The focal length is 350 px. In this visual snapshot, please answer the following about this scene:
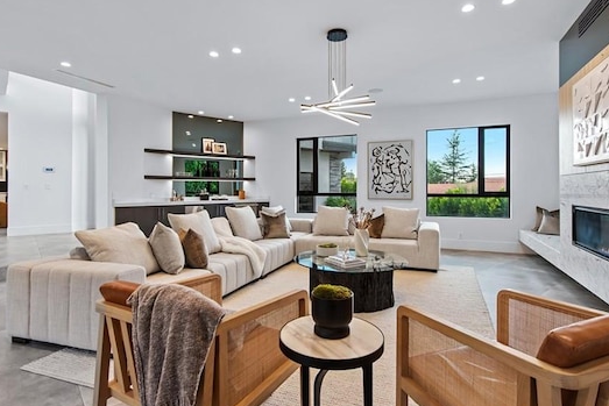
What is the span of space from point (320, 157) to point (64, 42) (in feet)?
16.8

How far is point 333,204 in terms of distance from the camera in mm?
7767

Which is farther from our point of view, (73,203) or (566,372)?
(73,203)

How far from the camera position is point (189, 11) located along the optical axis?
10.2 ft

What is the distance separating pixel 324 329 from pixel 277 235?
12.3 feet

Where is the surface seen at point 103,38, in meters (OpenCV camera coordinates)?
(-2.14, -1.76, 3.72)

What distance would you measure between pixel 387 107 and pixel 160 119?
455 centimetres

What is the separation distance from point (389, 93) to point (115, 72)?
164 inches

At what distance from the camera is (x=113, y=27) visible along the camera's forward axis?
11.3ft

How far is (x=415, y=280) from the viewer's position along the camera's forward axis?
4.32m

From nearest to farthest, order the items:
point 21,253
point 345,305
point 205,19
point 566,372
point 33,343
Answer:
point 566,372 < point 345,305 < point 33,343 < point 205,19 < point 21,253

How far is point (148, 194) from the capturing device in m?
6.86

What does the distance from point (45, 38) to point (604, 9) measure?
534cm

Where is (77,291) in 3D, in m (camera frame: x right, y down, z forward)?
(-1.56, 0.60, 2.49)

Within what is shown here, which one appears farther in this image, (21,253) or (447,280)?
(21,253)

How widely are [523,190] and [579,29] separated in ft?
10.9

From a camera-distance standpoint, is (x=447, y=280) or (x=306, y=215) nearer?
(x=447, y=280)

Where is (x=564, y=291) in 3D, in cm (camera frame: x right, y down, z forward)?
(296, 100, 390)

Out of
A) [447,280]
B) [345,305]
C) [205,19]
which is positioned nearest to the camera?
[345,305]

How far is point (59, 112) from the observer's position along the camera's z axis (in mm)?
7641

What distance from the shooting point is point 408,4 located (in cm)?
289

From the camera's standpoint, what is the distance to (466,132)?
6.42 m

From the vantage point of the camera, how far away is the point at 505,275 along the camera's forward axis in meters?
4.60
